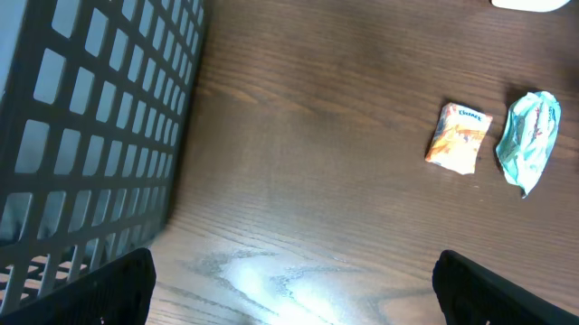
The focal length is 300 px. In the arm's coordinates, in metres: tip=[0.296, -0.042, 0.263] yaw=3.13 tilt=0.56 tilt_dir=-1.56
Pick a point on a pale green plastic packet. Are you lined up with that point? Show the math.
Pale green plastic packet: pixel (527, 143)
Going straight down, the gripper lands at: (292, 213)
Offset right in the image ≈ 0.265 m
Offset up in the image ≈ 0.085 m
Image right, in the arm's axes = (cos(yaw), sin(yaw)) = (cos(3.13), sin(3.13)) = (-1.000, 0.012)
Image up, in the arm's axes = (-sin(yaw), cos(yaw)) = (-0.012, -1.000)
Move = offset right × image right + offset up × image up = 0.265 × (-1.000, 0.012) + 0.085 × (-0.012, -1.000) = (-0.266, -0.082) m
New position = tip + move = (0.296, -0.042) + (-0.266, -0.082) = (0.030, -0.124) m
Distance to move = √((-0.266)² + (-0.082)²) = 0.278 m
Lined up (within 0.02 m)? 0.278 ≥ 0.02, so no
